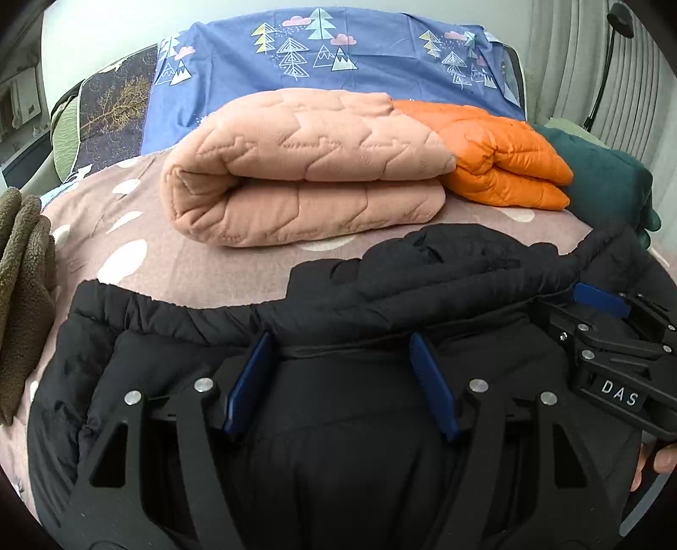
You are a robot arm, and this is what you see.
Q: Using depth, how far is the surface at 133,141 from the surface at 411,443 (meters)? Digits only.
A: 1.036
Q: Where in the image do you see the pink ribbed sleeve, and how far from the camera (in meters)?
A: Pink ribbed sleeve not visible.
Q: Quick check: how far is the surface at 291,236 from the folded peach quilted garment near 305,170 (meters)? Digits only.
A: 0.048
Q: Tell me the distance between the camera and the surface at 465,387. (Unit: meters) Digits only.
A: 0.070
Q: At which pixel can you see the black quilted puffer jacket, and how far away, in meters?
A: 443,270, 0.131 m
